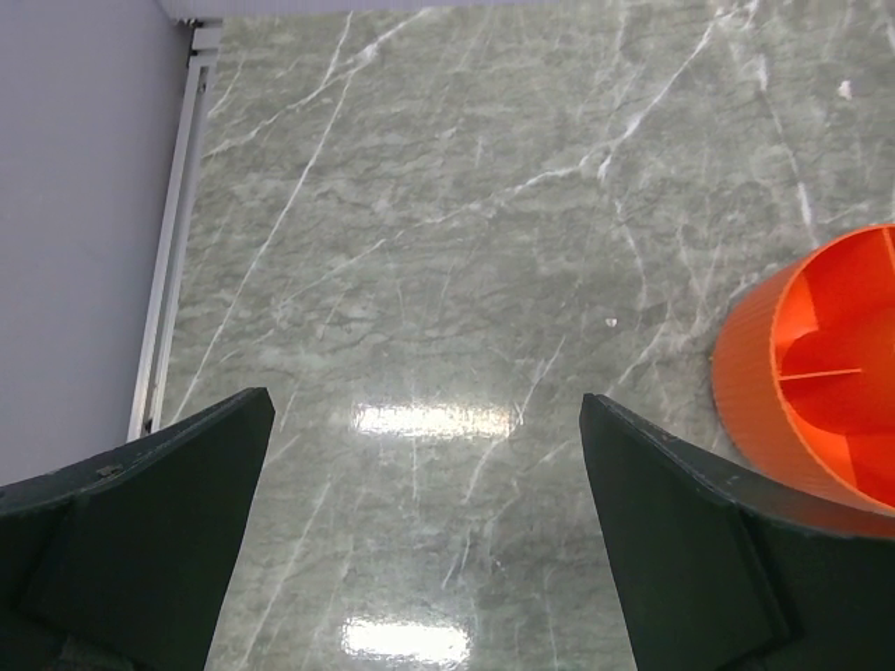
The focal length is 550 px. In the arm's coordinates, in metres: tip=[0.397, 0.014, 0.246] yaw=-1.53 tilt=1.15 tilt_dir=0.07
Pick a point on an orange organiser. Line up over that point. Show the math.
Orange organiser: at (803, 364)
Where the gripper would land: (465, 456)
Gap right in the picture: about 0.199 m
Gap up in the picture: about 0.050 m
Picture right, in the arm's axes = (cos(yaw), sin(yaw)) = (cos(-1.53), sin(-1.53)) = (0.041, -0.999)
Picture up, in the arm's axes = (-sin(yaw), cos(yaw)) = (0.999, 0.041)
Move = gap right * picture right + gap up * picture up = 0.199 * (0.041, -0.999) + 0.050 * (0.999, 0.041) = (0.058, -0.197) m
New position = tip + move = (0.397, 0.014) + (0.058, -0.197) = (0.455, -0.183) m
Distance to move = sqrt(0.058^2 + (-0.197)^2) = 0.205 m
Lined up before moving (within 0.02 m)? 0.205 >= 0.02, so no
